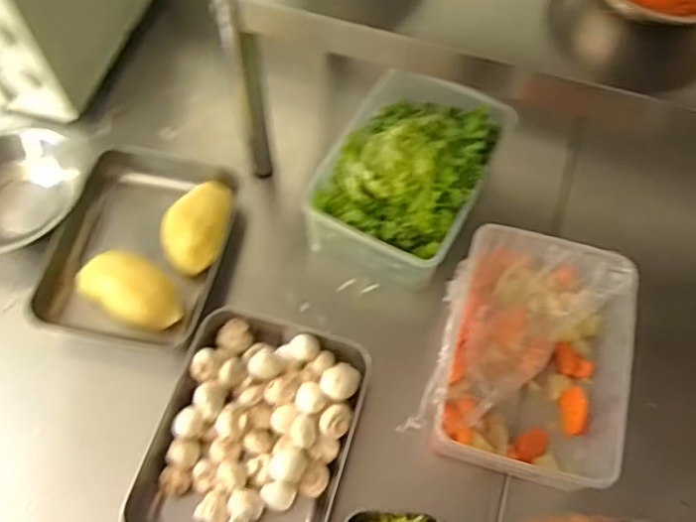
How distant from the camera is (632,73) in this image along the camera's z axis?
0.63 metres

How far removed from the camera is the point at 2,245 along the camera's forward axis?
2.667ft

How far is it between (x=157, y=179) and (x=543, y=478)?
2.093 ft

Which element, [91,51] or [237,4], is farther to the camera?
[91,51]

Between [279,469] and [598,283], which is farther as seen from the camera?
[598,283]

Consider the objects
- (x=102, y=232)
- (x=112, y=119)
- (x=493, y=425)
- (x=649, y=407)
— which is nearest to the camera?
(x=493, y=425)

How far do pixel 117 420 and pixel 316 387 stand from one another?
700 millimetres

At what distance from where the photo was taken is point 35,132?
0.82 m

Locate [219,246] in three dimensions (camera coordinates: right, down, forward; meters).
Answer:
(-0.158, -0.018, 0.775)

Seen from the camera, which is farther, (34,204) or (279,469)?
(34,204)

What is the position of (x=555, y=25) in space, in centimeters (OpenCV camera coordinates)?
(21.2, -24.1, 64.0)

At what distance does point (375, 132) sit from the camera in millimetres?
794

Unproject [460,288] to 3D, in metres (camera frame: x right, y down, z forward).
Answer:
(0.124, 0.030, 0.695)

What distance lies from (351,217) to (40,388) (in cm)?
60.9

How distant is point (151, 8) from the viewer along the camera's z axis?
97.8 centimetres

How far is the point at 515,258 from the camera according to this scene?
0.71 meters

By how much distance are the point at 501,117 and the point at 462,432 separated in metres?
0.39

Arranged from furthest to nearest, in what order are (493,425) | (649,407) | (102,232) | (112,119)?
(112,119)
(102,232)
(649,407)
(493,425)

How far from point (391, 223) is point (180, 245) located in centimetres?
25.6

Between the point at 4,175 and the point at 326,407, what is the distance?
52.5cm

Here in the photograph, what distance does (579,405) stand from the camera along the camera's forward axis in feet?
2.29

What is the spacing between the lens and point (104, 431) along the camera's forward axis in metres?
1.24

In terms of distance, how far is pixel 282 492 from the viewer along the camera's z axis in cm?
63.5
